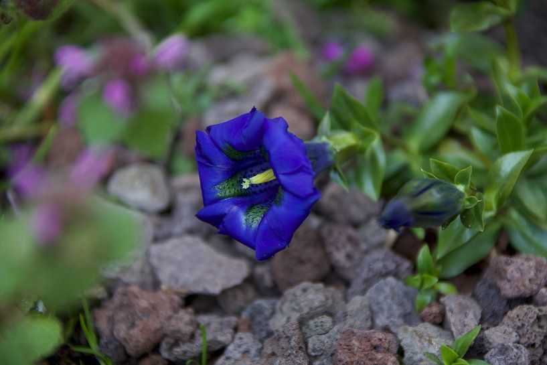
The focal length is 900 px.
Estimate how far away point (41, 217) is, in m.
0.201
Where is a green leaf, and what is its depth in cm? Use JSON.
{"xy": [371, 169], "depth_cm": 32.0}
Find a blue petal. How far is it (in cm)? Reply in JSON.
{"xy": [288, 159], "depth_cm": 26.9}
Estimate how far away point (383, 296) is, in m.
0.296
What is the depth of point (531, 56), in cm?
39.9
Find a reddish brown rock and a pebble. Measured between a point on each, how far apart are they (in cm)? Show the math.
Reddish brown rock: pixel (136, 318), depth ≈ 29.8 cm
Pebble: pixel (195, 266), depth ≈ 32.1 cm
Gap across the image ≈ 2.3 cm
Depth gap = 32.1 - 29.8 = 2.3 cm
Total distance = sqrt(gap across the image^2 + depth gap^2) = sqrt(2.3^2 + 2.3^2) = 3.3 cm
